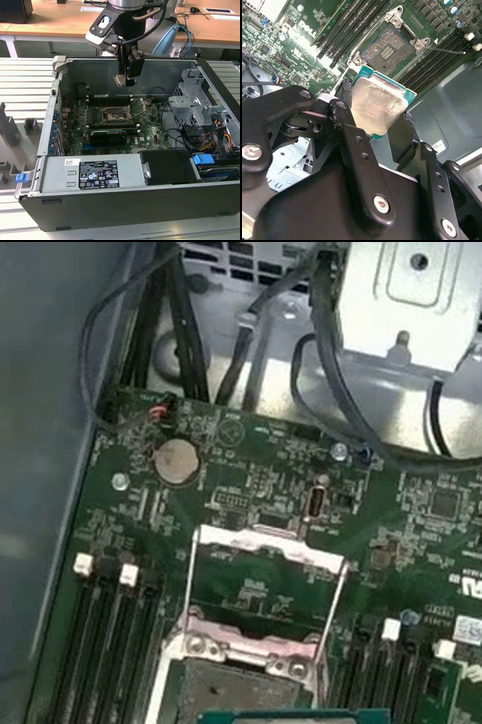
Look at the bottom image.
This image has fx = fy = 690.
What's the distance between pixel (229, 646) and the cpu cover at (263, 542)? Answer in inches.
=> 2.3 inches
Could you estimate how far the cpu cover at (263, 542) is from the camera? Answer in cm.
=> 26.6 centimetres
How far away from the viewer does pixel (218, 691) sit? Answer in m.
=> 0.298 metres
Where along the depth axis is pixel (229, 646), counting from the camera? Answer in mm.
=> 297 millimetres
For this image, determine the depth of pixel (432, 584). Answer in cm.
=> 30.5 centimetres
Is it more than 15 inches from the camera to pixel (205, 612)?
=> no
